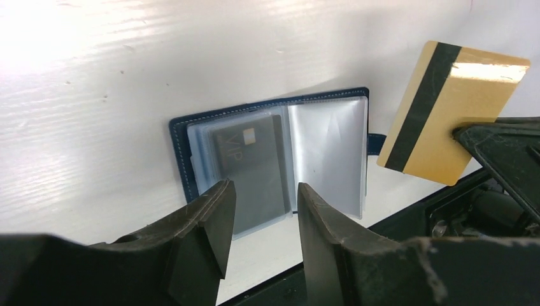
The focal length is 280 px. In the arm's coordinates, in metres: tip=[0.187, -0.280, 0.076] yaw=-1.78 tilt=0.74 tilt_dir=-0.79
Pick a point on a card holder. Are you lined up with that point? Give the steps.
Card holder: at (274, 143)
Spot straight below the gripper: (233, 159)
Gap right in the picture: about 0.033 m
Gap up in the picture: about 0.008 m
Picture right, in the arm's axes = (cos(yaw), sin(yaw)) = (cos(-1.78), sin(-1.78)) = (-0.208, -0.978)
Picture up, in the arm's axes = (-sin(yaw), cos(yaw)) = (0.978, -0.208)
Move = gap right * picture right + gap up * picture up = 0.033 * (-0.208, -0.978) + 0.008 * (0.978, -0.208) = (0.001, -0.034) m
Goal = tip + move = (0.187, -0.280) + (0.001, -0.034) = (0.188, -0.314) m
Length of the move = sqrt(0.001^2 + (-0.034)^2) = 0.034 m
Lined up (within 0.02 m)? 0.034 >= 0.02, so no
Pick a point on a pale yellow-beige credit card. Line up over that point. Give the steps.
Pale yellow-beige credit card: at (465, 79)
Spot straight below the gripper: (233, 159)
Gap right in the picture: about 0.115 m
Gap up in the picture: about 0.056 m
Picture right, in the arm's axes = (cos(yaw), sin(yaw)) = (cos(-1.78), sin(-1.78)) = (-0.208, -0.978)
Picture up, in the arm's axes = (-sin(yaw), cos(yaw)) = (0.978, -0.208)
Move = gap right * picture right + gap up * picture up = 0.115 * (-0.208, -0.978) + 0.056 * (0.978, -0.208) = (0.031, -0.124) m
Goal = tip + move = (0.187, -0.280) + (0.031, -0.124) = (0.218, -0.404) m
Length of the move = sqrt(0.031^2 + (-0.124)^2) = 0.128 m
Already lined up (within 0.02 m)? 0.128 >= 0.02, so no
